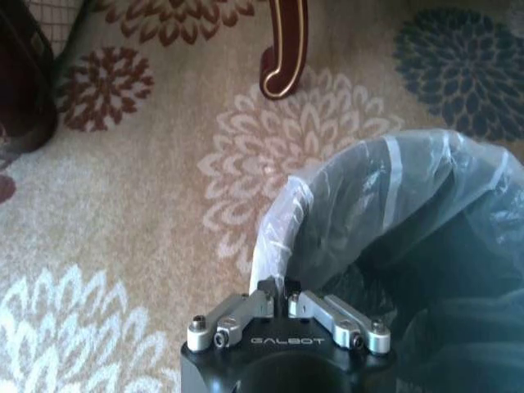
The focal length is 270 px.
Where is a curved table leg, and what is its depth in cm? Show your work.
Position in the image: (282, 49)
Edges: (271, 47), (306, 52)
Apparent size = √((306 - 271)² + (52 - 47)²) = 35 px
Physical size ≈ 7.6 cm
Depth = focal length · physical size / apparent size = 270 · 7.6 / 35 = 58.6 cm
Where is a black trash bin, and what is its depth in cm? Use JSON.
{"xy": [384, 213], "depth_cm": 24.8}
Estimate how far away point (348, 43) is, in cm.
72.1
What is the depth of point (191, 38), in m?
0.731
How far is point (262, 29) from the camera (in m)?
0.760
